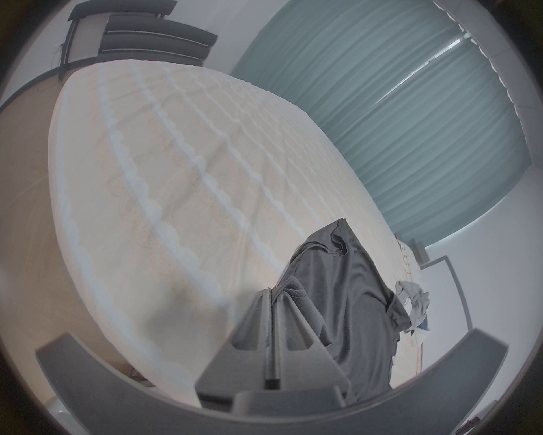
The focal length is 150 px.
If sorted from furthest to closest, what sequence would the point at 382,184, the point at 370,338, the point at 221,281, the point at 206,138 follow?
the point at 382,184, the point at 370,338, the point at 206,138, the point at 221,281

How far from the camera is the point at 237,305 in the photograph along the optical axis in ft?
0.41

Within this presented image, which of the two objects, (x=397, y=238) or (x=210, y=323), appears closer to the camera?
(x=210, y=323)

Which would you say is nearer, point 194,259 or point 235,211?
point 194,259

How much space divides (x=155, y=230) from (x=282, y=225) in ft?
0.53

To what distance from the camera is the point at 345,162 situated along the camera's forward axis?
1011 mm

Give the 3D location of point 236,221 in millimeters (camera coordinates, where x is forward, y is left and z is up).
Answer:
(167, 40, -5)

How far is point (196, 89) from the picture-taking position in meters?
0.24

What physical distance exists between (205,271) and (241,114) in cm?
34.7

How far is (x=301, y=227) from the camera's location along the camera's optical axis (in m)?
0.24

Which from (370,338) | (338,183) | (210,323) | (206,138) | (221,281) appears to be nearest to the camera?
(210,323)

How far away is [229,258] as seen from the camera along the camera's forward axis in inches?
5.59

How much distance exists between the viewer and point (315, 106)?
50.37 inches

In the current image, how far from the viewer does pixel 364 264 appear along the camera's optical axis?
1.076 ft

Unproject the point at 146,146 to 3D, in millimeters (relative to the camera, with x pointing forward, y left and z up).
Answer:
(128, 144, 82)

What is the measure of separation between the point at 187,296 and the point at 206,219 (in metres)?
0.08

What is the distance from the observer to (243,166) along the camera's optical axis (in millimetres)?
219

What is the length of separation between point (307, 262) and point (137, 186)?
22.6 centimetres

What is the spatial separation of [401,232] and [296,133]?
179.5 centimetres

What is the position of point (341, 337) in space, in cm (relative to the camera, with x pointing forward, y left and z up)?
(16.9, -10.7, -18.3)

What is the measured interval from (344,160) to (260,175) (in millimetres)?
1083

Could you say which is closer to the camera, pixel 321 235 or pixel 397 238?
pixel 321 235

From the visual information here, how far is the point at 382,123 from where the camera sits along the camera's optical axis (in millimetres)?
1033
